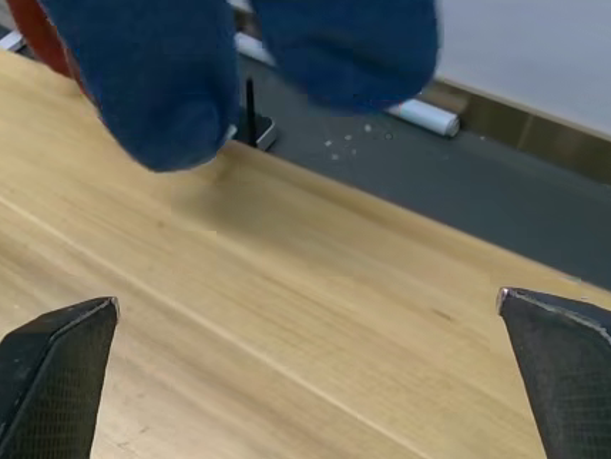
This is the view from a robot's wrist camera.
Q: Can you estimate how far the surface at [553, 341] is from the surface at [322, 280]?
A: Around 21.4 centimetres.
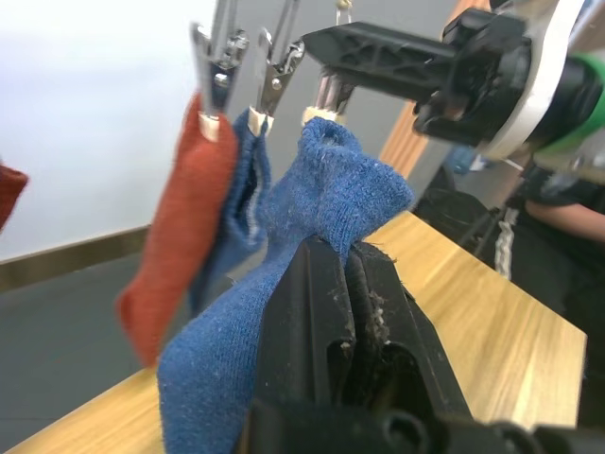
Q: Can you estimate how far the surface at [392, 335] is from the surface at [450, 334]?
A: Around 41.8 centimetres.
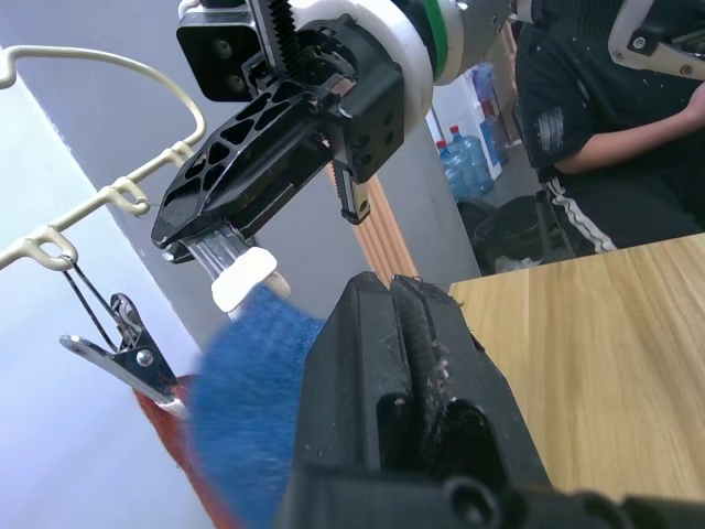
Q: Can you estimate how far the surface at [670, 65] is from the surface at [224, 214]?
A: Around 19.5 centimetres.
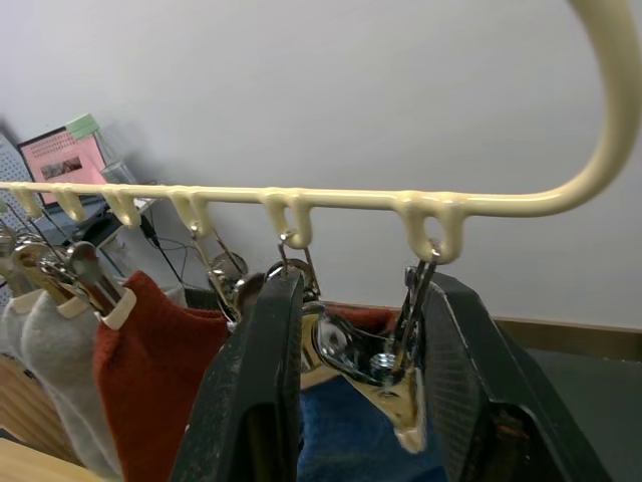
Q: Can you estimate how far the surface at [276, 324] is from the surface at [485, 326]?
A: Around 3.8 centimetres.
